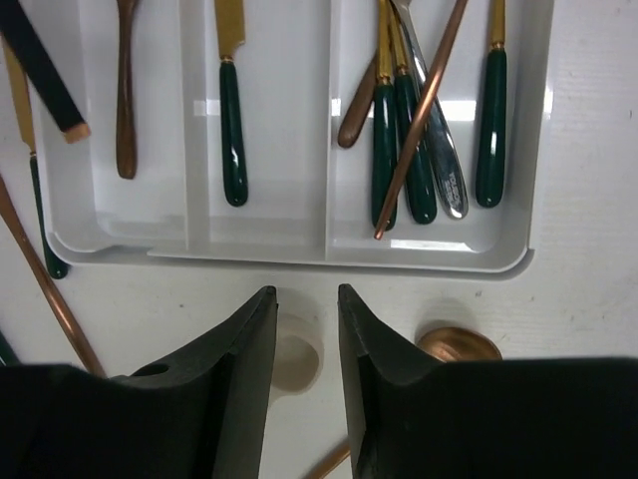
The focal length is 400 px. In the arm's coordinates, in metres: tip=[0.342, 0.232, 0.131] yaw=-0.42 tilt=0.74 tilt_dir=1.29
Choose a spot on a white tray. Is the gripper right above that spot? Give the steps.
White tray: pixel (304, 55)
Spot straight below the gripper: (327, 261)
Error right in the picture ~ -0.015 m
Error up in the picture ~ 0.115 m
Picture right, in the arm's axes = (cos(yaw), sin(yaw)) = (cos(-0.42), sin(-0.42)) = (0.913, -0.408)
Picture up, in the arm's axes = (-sin(yaw), cos(yaw)) = (0.408, 0.913)
Move = error right * picture right + error up * picture up = -0.015 * (0.913, -0.408) + 0.115 * (0.408, 0.913) = (0.033, 0.111) m
New position = tip + move = (0.342, 0.232) + (0.033, 0.111) = (0.375, 0.343) m
Length of the move = sqrt(0.033**2 + 0.111**2) = 0.116 m
Lined up (within 0.02 m)? 0.116 >= 0.02, so no
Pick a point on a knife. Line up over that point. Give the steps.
Knife: pixel (235, 165)
Spot straight below the gripper: (327, 261)
Error right in the picture ~ -0.056 m
Error up in the picture ~ 0.054 m
Picture right, in the arm's axes = (cos(yaw), sin(yaw)) = (cos(-0.42), sin(-0.42)) = (0.913, -0.408)
Picture up, in the arm's axes = (-sin(yaw), cos(yaw)) = (0.408, 0.913)
Move = error right * picture right + error up * picture up = -0.056 * (0.913, -0.408) + 0.054 * (0.408, 0.913) = (-0.029, 0.072) m
New position = tip + move = (0.342, 0.232) + (-0.029, 0.072) = (0.313, 0.304) m
Length of the move = sqrt((-0.029)**2 + 0.072**2) = 0.078 m
Lined up already (within 0.02 m)? 0.078 >= 0.02, so no
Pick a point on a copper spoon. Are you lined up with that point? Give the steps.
Copper spoon: pixel (125, 129)
Spot straight below the gripper: (327, 261)
Error right in the picture ~ -0.126 m
Error up in the picture ~ 0.077 m
Picture right, in the arm's axes = (cos(yaw), sin(yaw)) = (cos(-0.42), sin(-0.42)) = (0.913, -0.408)
Picture up, in the arm's axes = (-sin(yaw), cos(yaw)) = (0.408, 0.913)
Move = error right * picture right + error up * picture up = -0.126 * (0.913, -0.408) + 0.077 * (0.408, 0.913) = (-0.084, 0.122) m
New position = tip + move = (0.342, 0.232) + (-0.084, 0.122) = (0.258, 0.354) m
Length of the move = sqrt((-0.084)**2 + 0.122**2) = 0.148 m
Lined up (within 0.02 m)? 0.148 >= 0.02, so no
